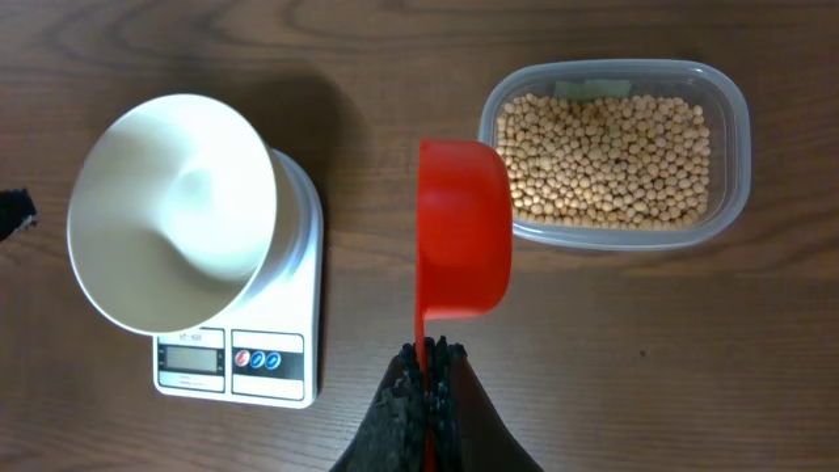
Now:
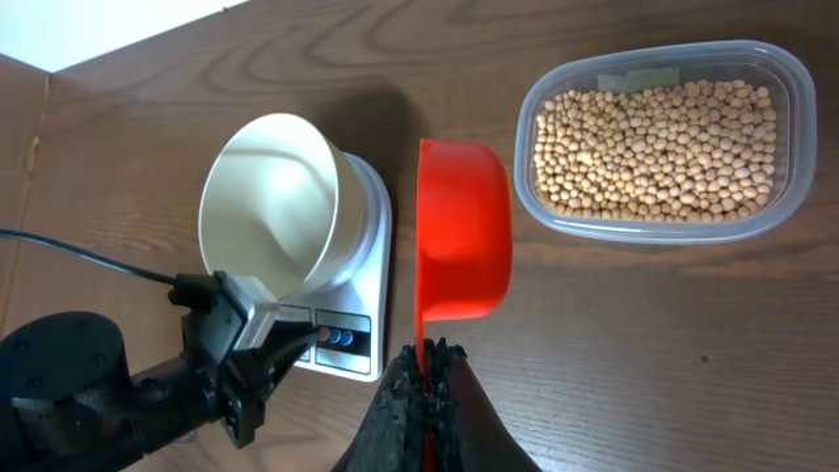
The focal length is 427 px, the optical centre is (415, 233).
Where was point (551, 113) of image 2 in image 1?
[510, 116]
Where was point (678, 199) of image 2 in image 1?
[631, 207]
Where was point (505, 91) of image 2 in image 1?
[446, 88]
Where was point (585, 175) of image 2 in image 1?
[545, 180]
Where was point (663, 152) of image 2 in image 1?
[617, 161]
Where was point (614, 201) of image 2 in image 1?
[573, 207]
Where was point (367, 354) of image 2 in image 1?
[299, 377]
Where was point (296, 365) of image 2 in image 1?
[207, 397]
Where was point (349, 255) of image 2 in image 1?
[280, 266]
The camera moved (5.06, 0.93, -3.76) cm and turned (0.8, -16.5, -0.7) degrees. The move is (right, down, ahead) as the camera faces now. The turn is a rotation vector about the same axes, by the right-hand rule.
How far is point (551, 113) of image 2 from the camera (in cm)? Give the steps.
Same point in image 1: (510, 116)
Lens distortion: small
With the camera's turn undone = (510, 116) rotated by (-0.8, 16.5, 0.7) degrees = (653, 111)
Disparity in x = 653 - 551 = 102 px
Pixels from centre = 653 - 415 = 238 px
Depth = (focal length * move right - pixels from centre * move ahead) / disparity = (427 * 5.06 - 238 * (-3.76)) / 102 = (2160.62 - (-894.88)) / 102 = 3055.5 / 102 = 30.0 cm
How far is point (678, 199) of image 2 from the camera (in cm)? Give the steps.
Same point in image 1: (631, 207)
Lens distortion: small
With the camera's turn undone = (631, 207) rotated by (-0.8, 16.5, 0.7) degrees = (818, 212)
Disparity in x = 818 - 678 = 140 px
Pixels from centre = 818 - 415 = 403 px
Depth = (focal length * move right - pixels from centre * move ahead) / disparity = (427 * 5.06 - 403 * (-3.76)) / 140 = (2160.62 - (-1515.28)) / 140 = 3675.9 / 140 = 26.3 cm
